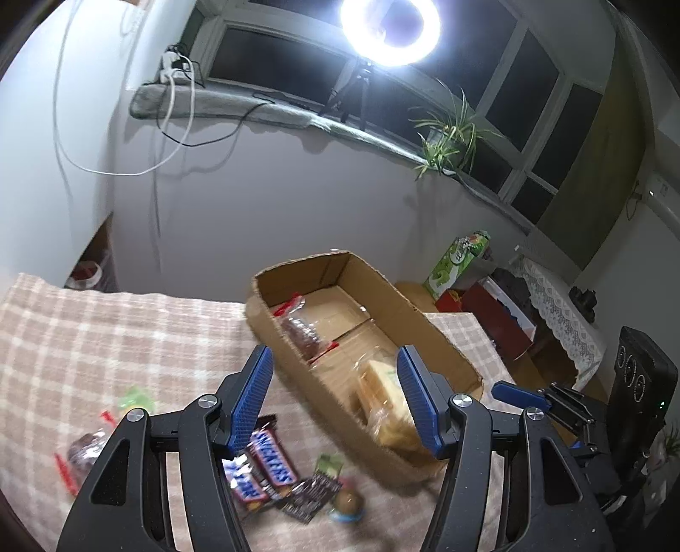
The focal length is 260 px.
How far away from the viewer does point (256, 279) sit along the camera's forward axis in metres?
0.252

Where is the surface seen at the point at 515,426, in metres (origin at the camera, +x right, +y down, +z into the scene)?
(0.060, 0.048, 0.062)

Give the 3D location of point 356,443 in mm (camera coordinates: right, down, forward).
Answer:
(18, 137, 194)

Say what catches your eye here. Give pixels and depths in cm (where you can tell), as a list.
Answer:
- checked tablecloth (106,339)
- yellow-green sweet (136,397): 16.0 cm

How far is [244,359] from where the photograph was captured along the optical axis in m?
0.243

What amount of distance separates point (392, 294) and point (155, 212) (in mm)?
583

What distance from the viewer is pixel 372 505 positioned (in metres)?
0.170

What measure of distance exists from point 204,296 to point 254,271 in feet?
0.606

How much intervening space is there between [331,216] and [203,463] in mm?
673

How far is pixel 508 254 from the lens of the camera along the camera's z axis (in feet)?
3.449

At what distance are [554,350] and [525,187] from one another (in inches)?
52.36

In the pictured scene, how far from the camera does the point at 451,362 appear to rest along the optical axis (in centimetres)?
29.0

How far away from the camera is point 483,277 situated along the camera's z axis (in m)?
0.889

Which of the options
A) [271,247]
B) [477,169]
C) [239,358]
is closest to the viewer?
[239,358]

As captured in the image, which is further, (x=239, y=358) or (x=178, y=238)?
(x=178, y=238)

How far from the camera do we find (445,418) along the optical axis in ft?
0.231

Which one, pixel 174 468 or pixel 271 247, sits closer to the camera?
pixel 174 468

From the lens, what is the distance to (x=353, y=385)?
0.880 ft
